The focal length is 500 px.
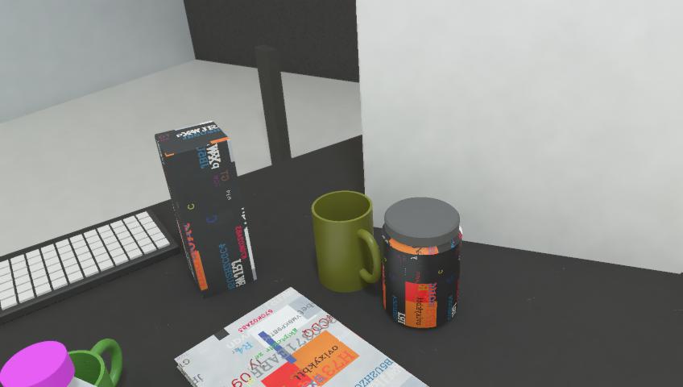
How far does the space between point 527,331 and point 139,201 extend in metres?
1.891

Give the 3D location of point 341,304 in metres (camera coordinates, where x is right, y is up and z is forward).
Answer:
(0.000, -0.131, 0.592)

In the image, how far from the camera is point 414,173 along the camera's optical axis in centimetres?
66.3

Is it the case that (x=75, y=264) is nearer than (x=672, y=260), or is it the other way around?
(x=672, y=260)

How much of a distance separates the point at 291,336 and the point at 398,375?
123 mm

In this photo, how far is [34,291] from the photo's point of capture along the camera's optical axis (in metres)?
0.628

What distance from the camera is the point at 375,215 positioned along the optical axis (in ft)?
2.360

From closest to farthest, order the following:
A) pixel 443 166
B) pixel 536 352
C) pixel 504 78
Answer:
1. pixel 536 352
2. pixel 504 78
3. pixel 443 166

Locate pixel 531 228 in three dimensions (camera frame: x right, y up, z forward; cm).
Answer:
(24.4, -4.5, 64.1)

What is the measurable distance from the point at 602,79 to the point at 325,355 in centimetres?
40.9

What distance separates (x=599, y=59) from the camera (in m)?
0.519

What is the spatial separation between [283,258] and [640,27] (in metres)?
0.488

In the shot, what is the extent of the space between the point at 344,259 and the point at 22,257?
45.5 cm

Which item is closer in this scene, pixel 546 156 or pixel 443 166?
pixel 546 156

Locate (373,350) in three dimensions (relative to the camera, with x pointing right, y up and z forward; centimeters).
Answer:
(3.3, -16.0, 51.1)

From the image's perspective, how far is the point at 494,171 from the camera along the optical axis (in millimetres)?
621

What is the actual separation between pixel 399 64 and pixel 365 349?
0.329 meters

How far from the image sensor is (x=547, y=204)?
61.7 cm

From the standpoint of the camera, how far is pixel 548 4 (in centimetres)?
51.2

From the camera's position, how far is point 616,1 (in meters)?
0.489

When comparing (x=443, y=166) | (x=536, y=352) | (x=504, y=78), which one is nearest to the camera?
(x=536, y=352)

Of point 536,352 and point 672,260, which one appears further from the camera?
point 672,260

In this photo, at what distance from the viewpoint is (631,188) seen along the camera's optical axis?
57.2cm
